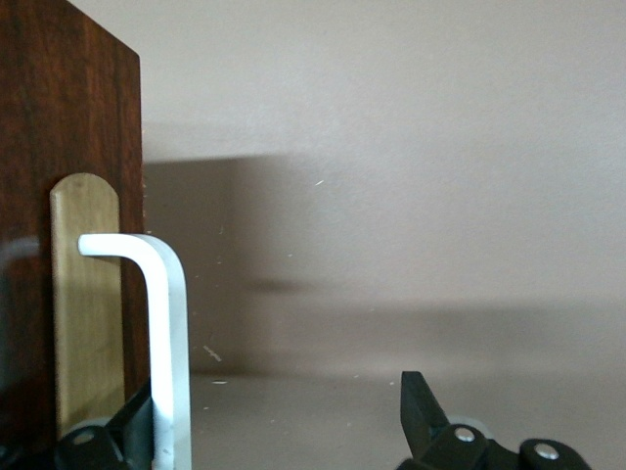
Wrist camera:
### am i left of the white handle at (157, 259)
Nope

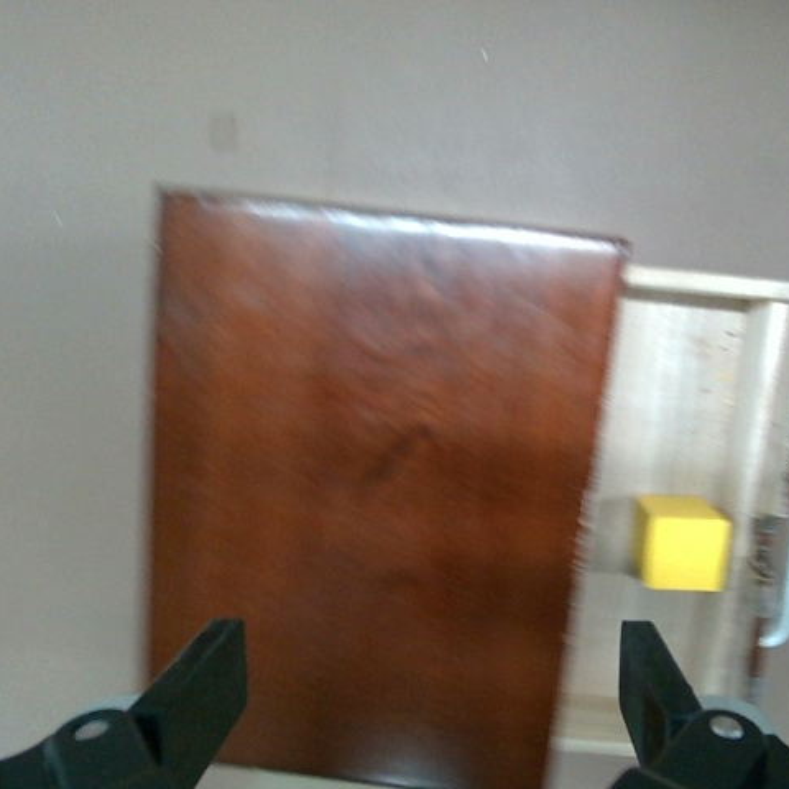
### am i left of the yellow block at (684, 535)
Yep

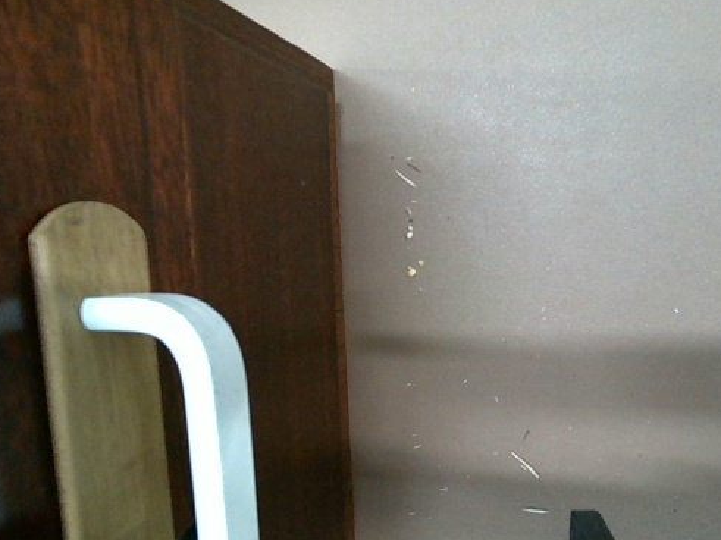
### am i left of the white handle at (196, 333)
Nope

